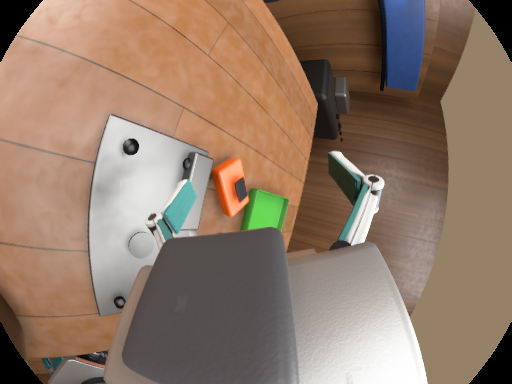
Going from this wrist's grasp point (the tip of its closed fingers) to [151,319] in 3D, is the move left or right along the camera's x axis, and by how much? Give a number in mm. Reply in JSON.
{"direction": "left", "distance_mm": 21}

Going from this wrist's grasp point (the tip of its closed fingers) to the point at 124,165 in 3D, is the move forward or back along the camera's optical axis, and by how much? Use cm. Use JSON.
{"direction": "forward", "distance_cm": 3.7}

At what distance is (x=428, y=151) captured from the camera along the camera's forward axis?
1.473 meters

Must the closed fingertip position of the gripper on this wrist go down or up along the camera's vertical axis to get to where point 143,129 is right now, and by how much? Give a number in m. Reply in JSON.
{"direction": "up", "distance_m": 0.083}

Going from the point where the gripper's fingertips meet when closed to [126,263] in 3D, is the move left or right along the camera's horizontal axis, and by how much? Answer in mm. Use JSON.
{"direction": "left", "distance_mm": 231}

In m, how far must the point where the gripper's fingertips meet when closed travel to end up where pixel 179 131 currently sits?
0.210

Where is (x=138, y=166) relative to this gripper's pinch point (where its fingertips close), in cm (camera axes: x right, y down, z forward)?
(-19.0, -2.4, 5.8)

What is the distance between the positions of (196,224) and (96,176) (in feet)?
0.682

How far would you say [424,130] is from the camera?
4.936 feet

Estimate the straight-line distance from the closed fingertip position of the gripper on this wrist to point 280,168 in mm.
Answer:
521

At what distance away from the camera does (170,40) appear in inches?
8.02

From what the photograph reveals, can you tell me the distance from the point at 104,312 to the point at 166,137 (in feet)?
1.168

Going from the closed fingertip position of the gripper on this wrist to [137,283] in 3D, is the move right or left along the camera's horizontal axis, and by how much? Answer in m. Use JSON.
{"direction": "left", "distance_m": 0.050}

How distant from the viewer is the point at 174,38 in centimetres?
20.8

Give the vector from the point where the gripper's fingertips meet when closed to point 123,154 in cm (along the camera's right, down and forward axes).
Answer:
(-20.3, -4.0, 3.2)

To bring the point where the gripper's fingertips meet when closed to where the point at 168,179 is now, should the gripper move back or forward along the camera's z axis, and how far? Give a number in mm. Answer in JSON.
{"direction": "forward", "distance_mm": 112}

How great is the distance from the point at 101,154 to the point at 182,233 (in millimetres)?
222

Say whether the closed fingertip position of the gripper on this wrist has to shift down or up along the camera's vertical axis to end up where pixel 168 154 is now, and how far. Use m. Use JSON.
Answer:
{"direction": "up", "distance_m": 0.049}

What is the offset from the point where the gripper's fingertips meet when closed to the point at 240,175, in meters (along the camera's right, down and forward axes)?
(-0.040, -0.023, 0.246)

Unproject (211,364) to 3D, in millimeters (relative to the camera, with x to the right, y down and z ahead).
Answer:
(-6, 24, 15)
